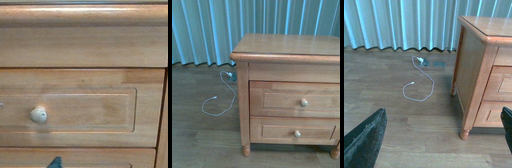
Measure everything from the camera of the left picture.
Point (112, 46) and point (103, 153): which one is nearer to the camera?
Point (112, 46)

How far does the camera sit from point (155, 48)? Write numbers in words.
Four hundred eleven millimetres

distance camera point (120, 137)
Write numbers in words.
Four hundred ninety-one millimetres

Tell me the distance from the camera to point (9, 77). Write numbers in words.
Four hundred forty-four millimetres

In the actual world, point (120, 137) is how far from point (155, 48)? Write numbers in words.
One hundred sixty-one millimetres

Depth of point (161, 157) from the viewer? Write numbers in words.
Five hundred eight millimetres

